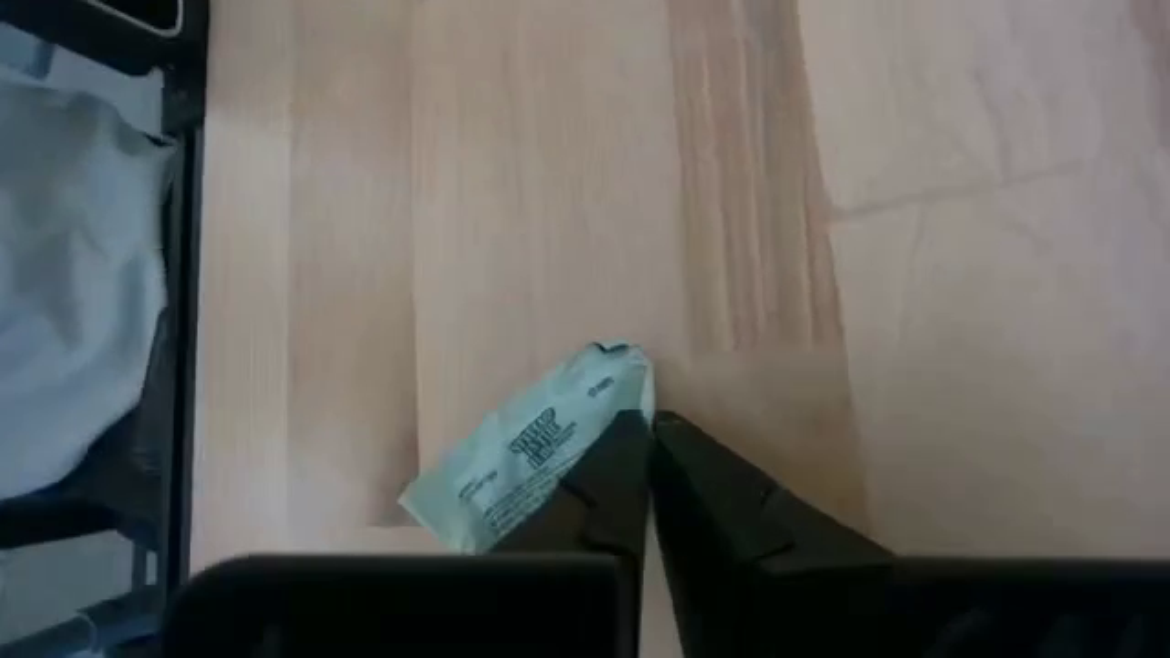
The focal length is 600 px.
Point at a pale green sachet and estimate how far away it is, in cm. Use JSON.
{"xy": [478, 494], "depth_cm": 12.1}
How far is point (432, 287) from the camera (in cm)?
14.8
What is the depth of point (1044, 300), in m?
0.092
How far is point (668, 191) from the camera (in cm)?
12.2
